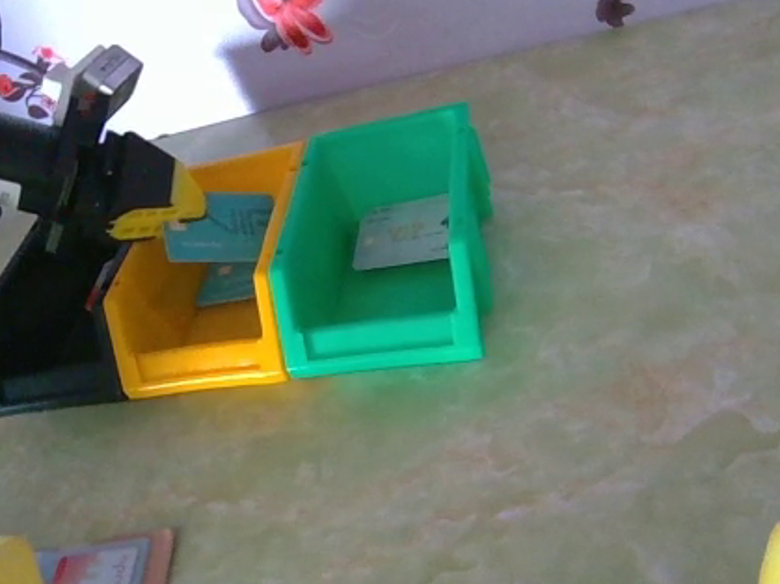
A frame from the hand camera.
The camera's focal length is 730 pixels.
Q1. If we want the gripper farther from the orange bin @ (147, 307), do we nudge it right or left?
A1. Right

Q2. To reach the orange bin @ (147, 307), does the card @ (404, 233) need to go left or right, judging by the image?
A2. Left

